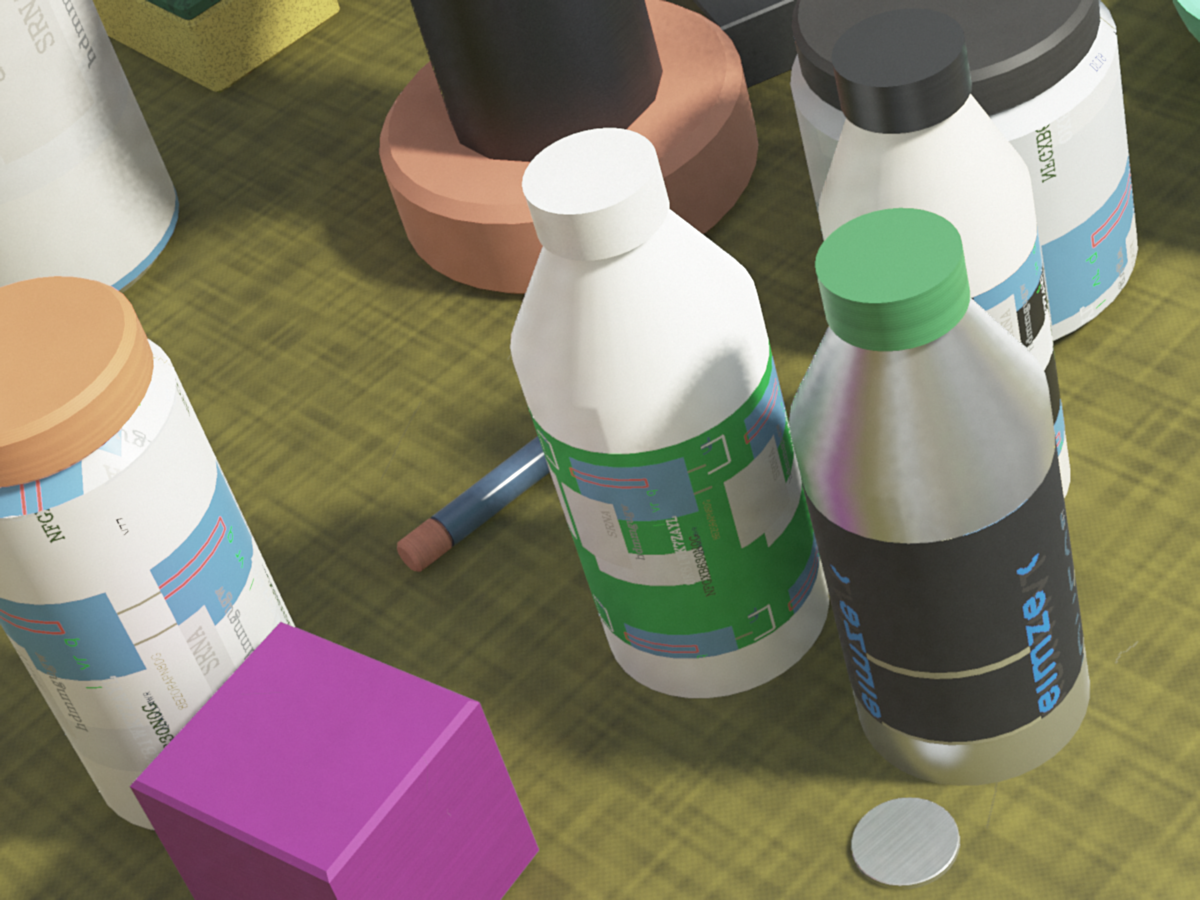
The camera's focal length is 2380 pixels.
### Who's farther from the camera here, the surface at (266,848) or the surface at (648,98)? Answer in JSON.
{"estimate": "surface at (648,98)"}

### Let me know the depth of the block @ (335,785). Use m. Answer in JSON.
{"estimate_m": 0.522}

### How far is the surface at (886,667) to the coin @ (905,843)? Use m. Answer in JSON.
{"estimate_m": 0.042}

